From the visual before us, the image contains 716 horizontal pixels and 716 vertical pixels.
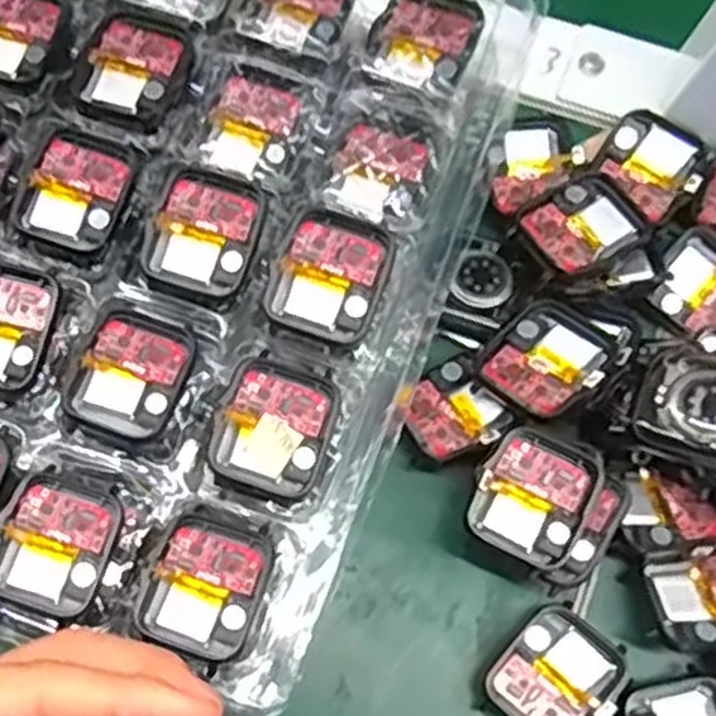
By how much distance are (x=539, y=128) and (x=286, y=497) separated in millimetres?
193

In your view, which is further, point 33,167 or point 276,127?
point 276,127

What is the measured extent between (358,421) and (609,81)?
0.626 feet

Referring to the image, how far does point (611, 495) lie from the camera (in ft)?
1.016

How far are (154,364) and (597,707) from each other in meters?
0.190

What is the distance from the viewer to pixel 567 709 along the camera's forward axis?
11.55 inches

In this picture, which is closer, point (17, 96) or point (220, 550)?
point (220, 550)

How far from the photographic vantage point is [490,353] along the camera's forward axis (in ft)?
1.081

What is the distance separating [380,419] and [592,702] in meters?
0.120

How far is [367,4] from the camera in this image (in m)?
0.353

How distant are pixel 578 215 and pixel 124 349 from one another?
183 mm

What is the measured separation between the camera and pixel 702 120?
36.6 cm

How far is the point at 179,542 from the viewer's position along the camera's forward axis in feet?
0.858

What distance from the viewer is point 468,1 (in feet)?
1.149

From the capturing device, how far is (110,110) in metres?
0.316

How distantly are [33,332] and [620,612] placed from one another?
0.767 ft

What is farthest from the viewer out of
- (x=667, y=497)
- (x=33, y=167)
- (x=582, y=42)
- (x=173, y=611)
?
(x=582, y=42)

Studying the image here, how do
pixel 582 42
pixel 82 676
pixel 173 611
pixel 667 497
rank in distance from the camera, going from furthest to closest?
pixel 582 42 > pixel 667 497 > pixel 173 611 > pixel 82 676

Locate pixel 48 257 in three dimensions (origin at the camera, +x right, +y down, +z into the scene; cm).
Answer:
(-10.8, -3.5, 28.8)

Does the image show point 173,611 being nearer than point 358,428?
Yes

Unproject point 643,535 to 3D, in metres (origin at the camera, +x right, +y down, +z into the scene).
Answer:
(0.099, 0.064, 0.316)

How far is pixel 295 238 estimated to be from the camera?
0.974 feet

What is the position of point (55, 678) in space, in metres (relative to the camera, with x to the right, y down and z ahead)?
(-0.078, 0.082, 0.199)
